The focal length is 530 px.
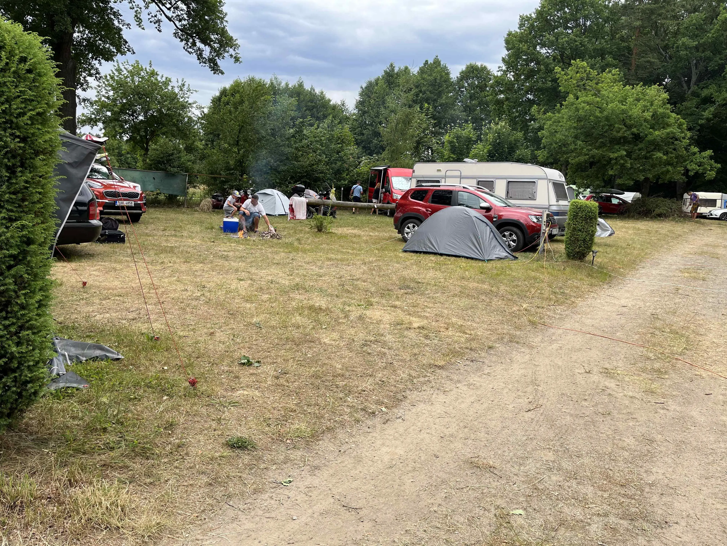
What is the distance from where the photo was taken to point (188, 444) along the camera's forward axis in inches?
140

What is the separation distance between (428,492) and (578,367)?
3056 mm

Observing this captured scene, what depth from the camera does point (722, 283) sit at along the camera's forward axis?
10.9 meters

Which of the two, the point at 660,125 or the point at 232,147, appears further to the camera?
the point at 660,125

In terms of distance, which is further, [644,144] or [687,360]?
[644,144]

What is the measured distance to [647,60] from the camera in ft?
115

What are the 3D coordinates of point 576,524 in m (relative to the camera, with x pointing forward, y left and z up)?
(3.00, -1.21, -1.42)

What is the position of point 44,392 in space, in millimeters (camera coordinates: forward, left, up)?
(3303, 1986, -744)

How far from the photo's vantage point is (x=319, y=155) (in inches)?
1005

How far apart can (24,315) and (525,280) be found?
8348 mm

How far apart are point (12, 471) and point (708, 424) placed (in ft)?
16.5

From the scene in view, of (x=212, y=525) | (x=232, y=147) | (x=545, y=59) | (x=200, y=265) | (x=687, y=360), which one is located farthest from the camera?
(x=545, y=59)

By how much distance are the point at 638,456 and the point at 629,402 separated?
1024 mm

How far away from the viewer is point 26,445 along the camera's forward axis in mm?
3305

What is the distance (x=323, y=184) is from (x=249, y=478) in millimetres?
23440

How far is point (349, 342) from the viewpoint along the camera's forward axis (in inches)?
231

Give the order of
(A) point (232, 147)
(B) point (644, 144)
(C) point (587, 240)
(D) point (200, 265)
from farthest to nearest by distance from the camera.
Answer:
(B) point (644, 144)
(A) point (232, 147)
(C) point (587, 240)
(D) point (200, 265)

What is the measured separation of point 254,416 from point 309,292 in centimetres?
412

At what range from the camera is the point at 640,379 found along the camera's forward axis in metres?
5.36

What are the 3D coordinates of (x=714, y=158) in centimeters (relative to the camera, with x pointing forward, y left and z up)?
(3584, -2365, 775)

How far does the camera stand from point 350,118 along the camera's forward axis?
177ft

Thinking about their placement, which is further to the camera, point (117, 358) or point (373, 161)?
point (373, 161)

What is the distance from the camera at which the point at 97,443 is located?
3430 mm
